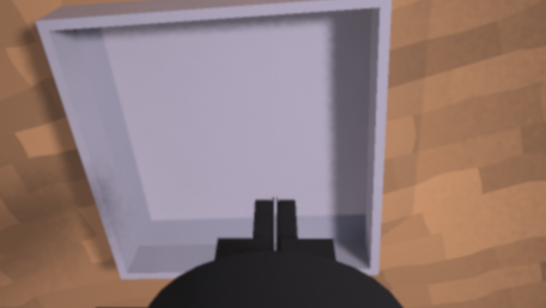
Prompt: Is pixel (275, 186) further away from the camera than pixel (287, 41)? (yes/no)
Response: Yes

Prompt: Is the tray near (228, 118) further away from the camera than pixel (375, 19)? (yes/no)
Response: Yes

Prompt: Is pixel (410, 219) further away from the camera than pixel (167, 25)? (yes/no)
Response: Yes

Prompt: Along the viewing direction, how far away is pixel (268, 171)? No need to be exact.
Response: 381mm

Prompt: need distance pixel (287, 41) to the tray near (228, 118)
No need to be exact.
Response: 76mm

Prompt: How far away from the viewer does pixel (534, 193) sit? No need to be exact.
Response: 383mm

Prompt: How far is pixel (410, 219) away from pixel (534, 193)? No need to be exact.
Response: 100mm

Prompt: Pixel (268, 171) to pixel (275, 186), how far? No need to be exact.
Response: 15mm

